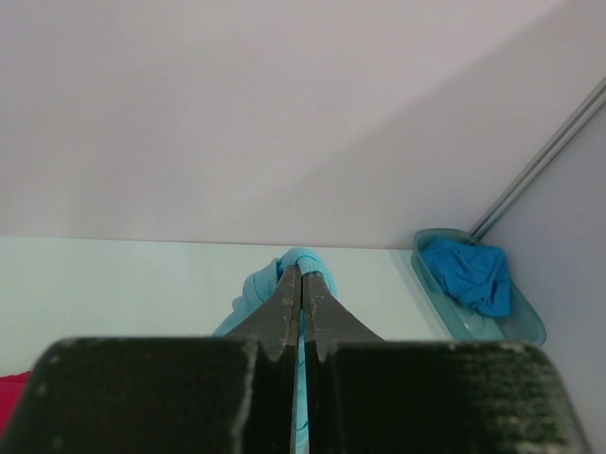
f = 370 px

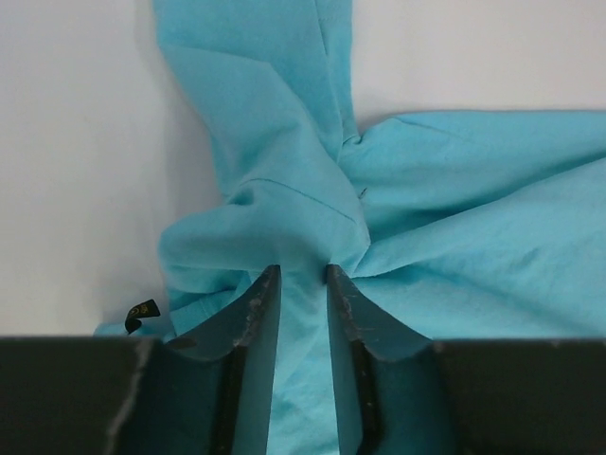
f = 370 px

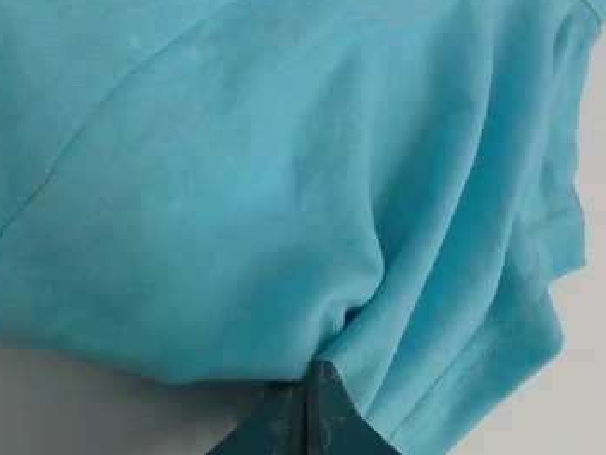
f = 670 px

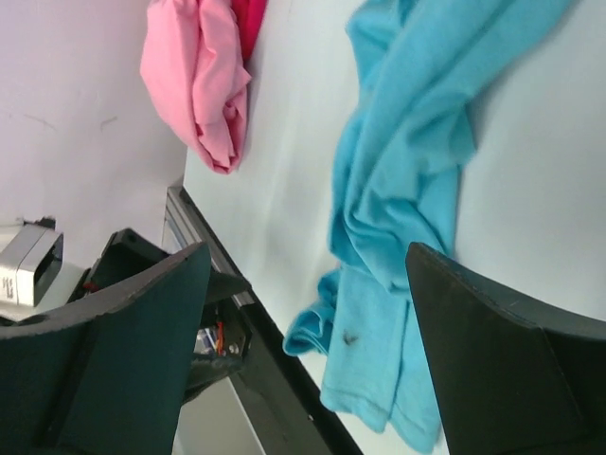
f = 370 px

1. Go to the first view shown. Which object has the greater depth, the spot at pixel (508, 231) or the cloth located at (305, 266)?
spot at pixel (508, 231)
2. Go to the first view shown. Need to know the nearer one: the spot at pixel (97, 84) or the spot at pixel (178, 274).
spot at pixel (97, 84)
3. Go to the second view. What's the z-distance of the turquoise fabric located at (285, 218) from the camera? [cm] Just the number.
15.5
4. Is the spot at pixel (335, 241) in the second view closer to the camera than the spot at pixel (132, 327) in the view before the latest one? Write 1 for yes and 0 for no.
0
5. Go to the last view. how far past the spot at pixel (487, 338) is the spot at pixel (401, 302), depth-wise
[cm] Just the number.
14.9
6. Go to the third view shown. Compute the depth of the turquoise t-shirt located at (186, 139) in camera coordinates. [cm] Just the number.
12.5
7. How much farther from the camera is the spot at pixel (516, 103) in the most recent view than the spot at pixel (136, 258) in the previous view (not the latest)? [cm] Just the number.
8.7
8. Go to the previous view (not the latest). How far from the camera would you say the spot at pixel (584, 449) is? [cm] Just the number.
25.0
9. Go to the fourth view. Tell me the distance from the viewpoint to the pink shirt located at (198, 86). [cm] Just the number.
39.2
